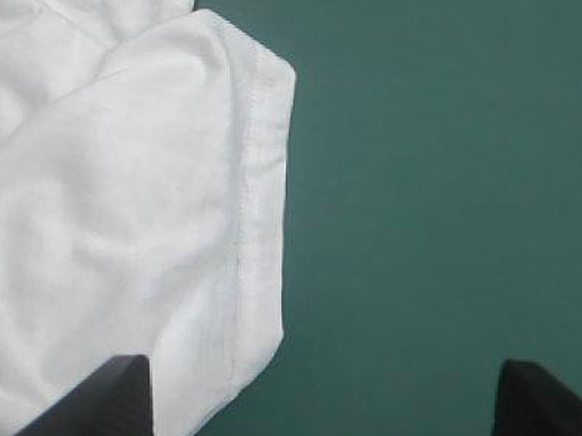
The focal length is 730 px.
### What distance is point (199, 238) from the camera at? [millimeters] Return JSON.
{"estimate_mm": 307}

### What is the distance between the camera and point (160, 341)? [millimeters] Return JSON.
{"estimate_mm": 302}

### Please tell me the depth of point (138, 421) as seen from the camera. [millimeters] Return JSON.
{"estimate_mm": 113}

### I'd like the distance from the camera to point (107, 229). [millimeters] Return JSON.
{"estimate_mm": 301}

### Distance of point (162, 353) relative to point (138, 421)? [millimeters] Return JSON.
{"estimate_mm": 192}

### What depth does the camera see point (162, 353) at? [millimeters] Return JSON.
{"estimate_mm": 301}

